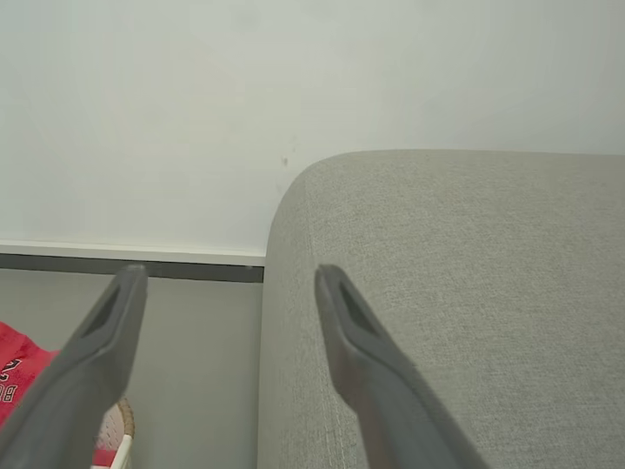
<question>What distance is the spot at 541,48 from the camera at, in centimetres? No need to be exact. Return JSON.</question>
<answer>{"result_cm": 62}</answer>
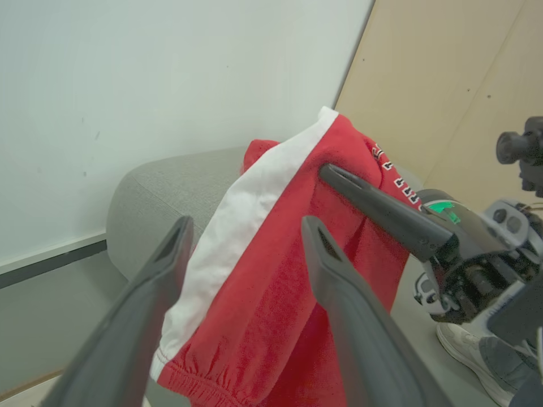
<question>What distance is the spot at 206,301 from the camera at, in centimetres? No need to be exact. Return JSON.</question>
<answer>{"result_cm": 18}</answer>
